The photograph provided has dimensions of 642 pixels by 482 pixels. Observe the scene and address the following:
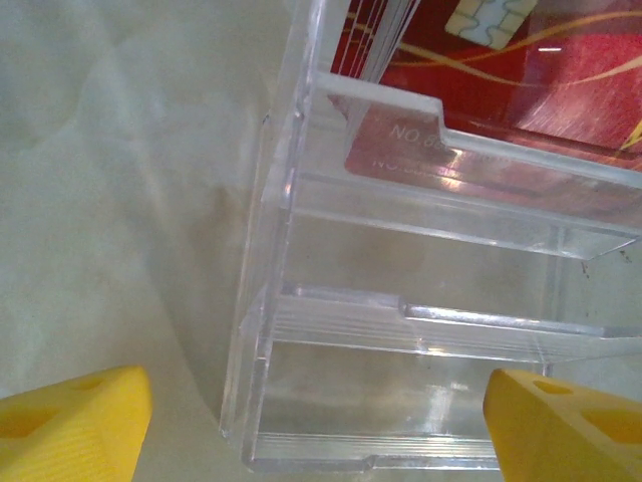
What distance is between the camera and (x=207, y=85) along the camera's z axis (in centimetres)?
11.2

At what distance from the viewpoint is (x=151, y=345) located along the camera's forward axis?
0.358 ft

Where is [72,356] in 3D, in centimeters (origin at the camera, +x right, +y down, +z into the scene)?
(-6.5, 3.0, 10.5)

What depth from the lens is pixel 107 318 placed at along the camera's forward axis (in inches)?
4.20

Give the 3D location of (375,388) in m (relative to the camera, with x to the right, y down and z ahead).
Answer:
(0.019, 0.045, 0.122)

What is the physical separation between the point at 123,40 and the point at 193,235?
0.186 feet

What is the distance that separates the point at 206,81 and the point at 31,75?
45 millimetres

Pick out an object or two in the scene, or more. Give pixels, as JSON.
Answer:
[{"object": "clear plastic stand", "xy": [401, 302]}]

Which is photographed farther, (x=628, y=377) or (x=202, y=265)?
(x=628, y=377)

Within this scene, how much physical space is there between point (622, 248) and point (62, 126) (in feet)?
0.611

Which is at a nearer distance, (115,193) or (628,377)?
(115,193)

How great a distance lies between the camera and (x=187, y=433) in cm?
11.1

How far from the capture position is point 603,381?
141mm

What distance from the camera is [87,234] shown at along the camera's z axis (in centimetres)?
10.6

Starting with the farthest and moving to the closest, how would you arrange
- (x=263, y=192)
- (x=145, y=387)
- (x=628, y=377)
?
(x=628, y=377) > (x=263, y=192) > (x=145, y=387)

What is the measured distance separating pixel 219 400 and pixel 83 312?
0.044 meters

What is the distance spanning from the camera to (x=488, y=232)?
5.08 inches

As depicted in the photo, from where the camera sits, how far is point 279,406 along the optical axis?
4.57 inches
